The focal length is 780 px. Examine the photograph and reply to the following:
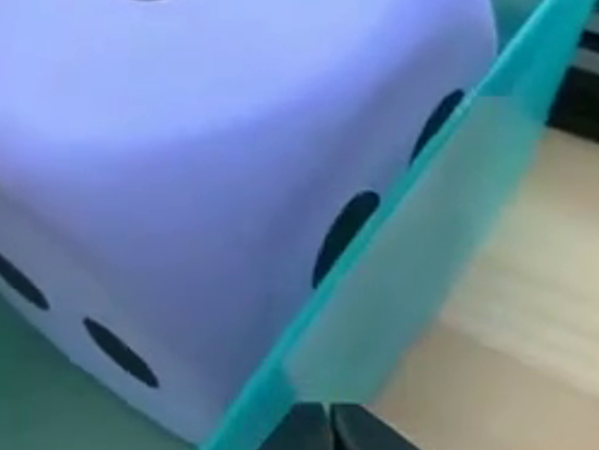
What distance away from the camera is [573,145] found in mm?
205

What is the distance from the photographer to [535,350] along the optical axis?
6.68 inches

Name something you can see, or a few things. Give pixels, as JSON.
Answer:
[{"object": "lavender die", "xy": [198, 133]}]

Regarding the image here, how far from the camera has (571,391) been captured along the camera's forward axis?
0.163 meters

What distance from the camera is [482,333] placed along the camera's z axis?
0.173 m

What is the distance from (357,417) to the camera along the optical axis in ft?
0.320

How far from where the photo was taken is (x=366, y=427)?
0.306 feet

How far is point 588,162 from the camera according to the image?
0.660 feet

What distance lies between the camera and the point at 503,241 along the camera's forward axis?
188mm
